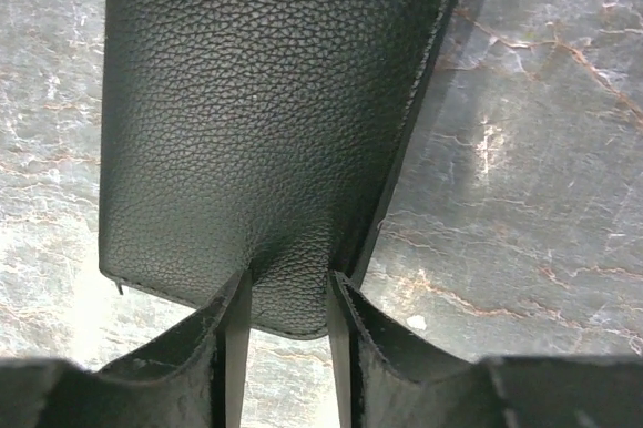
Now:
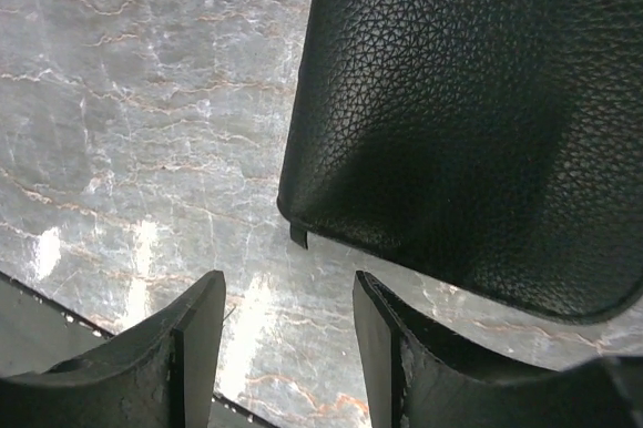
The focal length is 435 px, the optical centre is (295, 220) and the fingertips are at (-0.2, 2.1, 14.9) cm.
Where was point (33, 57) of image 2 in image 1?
out of view
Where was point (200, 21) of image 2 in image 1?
[45, 108]
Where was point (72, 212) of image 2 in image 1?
out of view
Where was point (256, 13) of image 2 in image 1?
[86, 107]
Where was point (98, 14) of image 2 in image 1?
out of view
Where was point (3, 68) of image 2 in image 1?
out of view
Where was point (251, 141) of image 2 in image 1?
[92, 203]
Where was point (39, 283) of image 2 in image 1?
out of view
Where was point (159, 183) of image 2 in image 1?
[24, 232]
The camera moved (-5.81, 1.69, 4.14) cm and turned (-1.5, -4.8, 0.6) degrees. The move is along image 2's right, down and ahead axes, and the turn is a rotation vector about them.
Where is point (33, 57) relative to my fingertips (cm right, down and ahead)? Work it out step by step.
Same point in image 1: out of view, so can't triangulate
Depth: about 18.0 cm
Right of the camera: about -11.0 cm
Down from the camera: about -6.9 cm
From the fingertips = (right, down, depth) - fingertips = (-11.0, -6.9, 18.0) - (-0.2, 2.1, 14.9) = (-10.8, -9.0, 3.1) cm
If I closed now, would that point be between the fingertips? no
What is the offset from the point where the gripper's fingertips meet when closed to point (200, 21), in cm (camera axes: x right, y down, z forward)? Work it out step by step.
Same point in image 1: (45, 108)
Lens distortion: small
Without the rotation = (45, 108) rotated by (1.5, 4.8, -0.6) degrees = (89, 103)
Shift in x = 89 - 200 = -111 px
Pixels from centre = 89 - 295 = -206 px
Depth = (focal length * move right - pixels from centre * move ahead) / shift = (435 * (-5.81) - (-206) * 4.14) / (-111) = (-2527.35 - (-852.84)) / (-111) = -1674.51 / (-111) = 15.1 cm
Right of the camera = (x - centre x) * depth / focal length = (200 - 295) * 15.1 / 435 = -3.3 cm
Down from the camera = (y - centre y) * depth / focal length = (21 - 220) * 15.1 / 435 = -6.9 cm
From the fingertips = (right, down, depth) - fingertips = (-3.3, -6.9, 15.1) - (-0.2, 2.1, 14.9) = (-3.1, -9.0, 0.2) cm
If I closed now, would that point be between the fingertips? no
